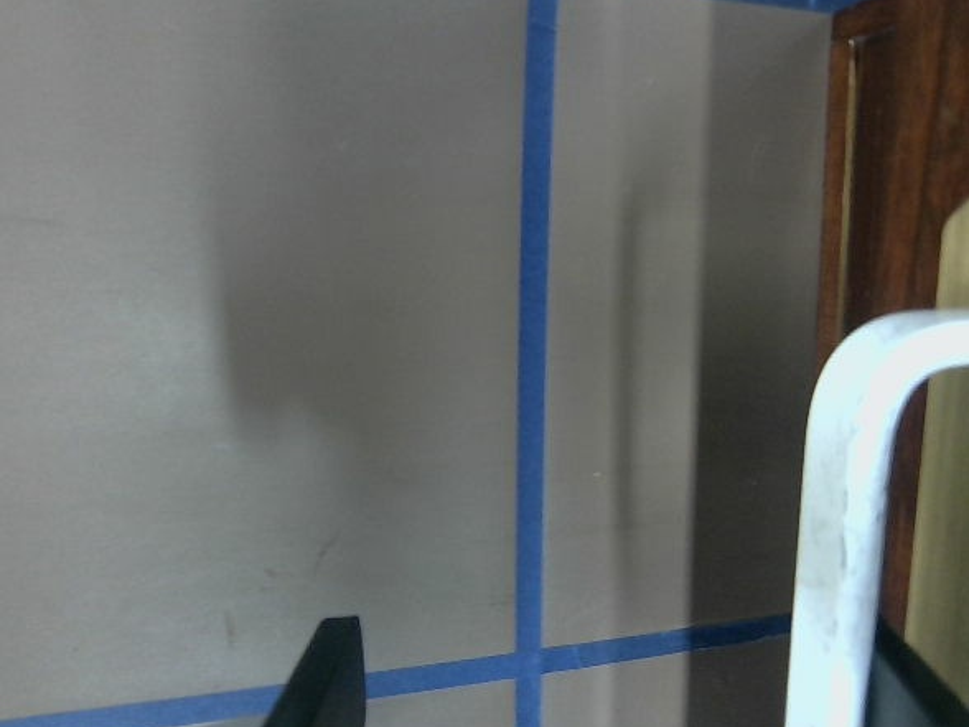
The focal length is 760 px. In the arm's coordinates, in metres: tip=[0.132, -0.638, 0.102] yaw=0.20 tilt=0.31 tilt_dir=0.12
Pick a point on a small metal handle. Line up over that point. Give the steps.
Small metal handle: at (833, 520)
Where the gripper would land: (474, 483)
Gap right in the picture ≈ 0.029 m
Gap up in the picture ≈ 0.033 m (measured parallel to the ground, though from here the point appears below the landing spot)
Picture right, in the arm's axes = (cos(yaw), sin(yaw)) = (cos(0.20), sin(0.20)) = (0.980, 0.199)
Picture up, in the arm's axes = (-sin(yaw), cos(yaw)) = (-0.199, 0.980)
Move = gap right × picture right + gap up × picture up = 0.029 × (0.980, 0.199) + 0.033 × (-0.199, 0.980) = (0.022, 0.038) m
New position = tip + move = (0.132, -0.638) + (0.022, 0.038) = (0.154, -0.600) m
Length of the move = √(0.022² + 0.038²) = 0.044 m
Already lined up (within 0.02 m)? 0.044 ≥ 0.02, so no
